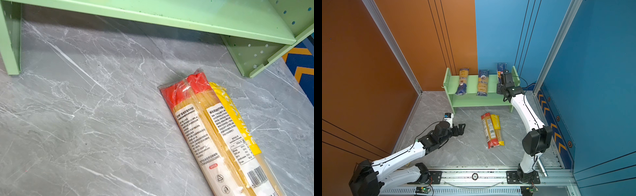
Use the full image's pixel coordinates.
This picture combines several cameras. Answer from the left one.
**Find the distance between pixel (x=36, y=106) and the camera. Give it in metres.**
The depth is 0.233 metres.

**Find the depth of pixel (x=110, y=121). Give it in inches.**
That's 10.7 inches.

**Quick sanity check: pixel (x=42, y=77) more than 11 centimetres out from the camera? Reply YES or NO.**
YES

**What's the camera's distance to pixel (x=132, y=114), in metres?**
0.295 metres, roughly.

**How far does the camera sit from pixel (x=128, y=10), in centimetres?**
20.9 centimetres, roughly.

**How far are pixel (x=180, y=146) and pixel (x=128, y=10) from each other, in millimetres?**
Somewhere around 205 millimetres.

